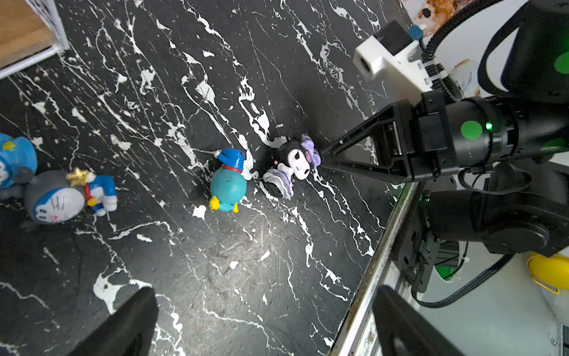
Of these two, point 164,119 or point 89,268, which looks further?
point 164,119

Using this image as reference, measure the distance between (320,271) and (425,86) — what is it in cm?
19.4

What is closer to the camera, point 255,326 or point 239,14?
point 255,326

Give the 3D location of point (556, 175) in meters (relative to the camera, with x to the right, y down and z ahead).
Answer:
(0.265, -0.003, 0.263)

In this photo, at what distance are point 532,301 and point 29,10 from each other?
0.86 m

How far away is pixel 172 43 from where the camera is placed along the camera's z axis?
0.659ft

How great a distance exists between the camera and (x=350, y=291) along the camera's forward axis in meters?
0.28

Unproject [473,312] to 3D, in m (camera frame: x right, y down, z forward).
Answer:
(0.293, 0.194, 0.425)

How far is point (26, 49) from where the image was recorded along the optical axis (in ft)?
0.45

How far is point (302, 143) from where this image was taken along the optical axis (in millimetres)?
237

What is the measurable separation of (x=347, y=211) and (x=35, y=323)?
0.896 feet

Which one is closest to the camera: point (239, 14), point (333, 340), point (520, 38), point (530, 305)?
point (520, 38)

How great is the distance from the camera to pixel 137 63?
0.18 meters

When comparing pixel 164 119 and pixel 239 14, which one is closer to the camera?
pixel 164 119

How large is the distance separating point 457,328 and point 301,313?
28.7 cm

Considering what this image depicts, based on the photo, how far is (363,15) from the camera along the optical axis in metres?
0.37

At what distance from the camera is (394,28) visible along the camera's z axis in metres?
0.23

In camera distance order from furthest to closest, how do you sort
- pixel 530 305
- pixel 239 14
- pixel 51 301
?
pixel 530 305, pixel 239 14, pixel 51 301

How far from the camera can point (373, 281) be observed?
0.31 m

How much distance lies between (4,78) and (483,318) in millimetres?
640

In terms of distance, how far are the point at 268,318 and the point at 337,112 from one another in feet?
0.74

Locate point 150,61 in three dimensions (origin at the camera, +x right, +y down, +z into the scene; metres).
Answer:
(-0.110, -0.089, 0.189)

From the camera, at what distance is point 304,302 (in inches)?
9.82
